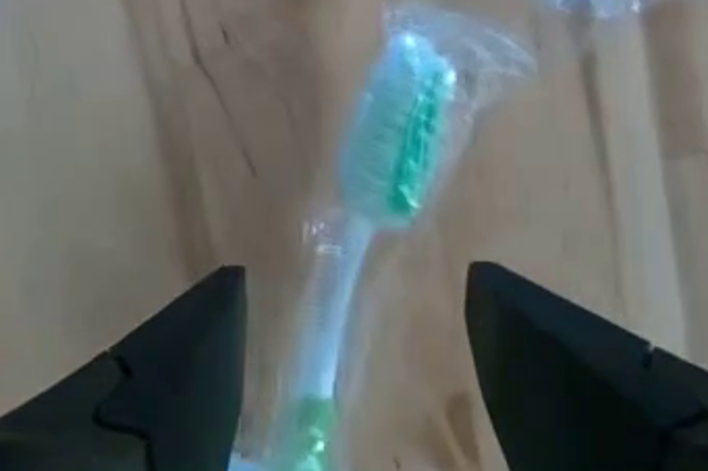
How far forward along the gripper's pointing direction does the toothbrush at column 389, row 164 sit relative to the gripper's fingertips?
About 1.8 cm.
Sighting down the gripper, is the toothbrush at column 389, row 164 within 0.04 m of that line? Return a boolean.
True
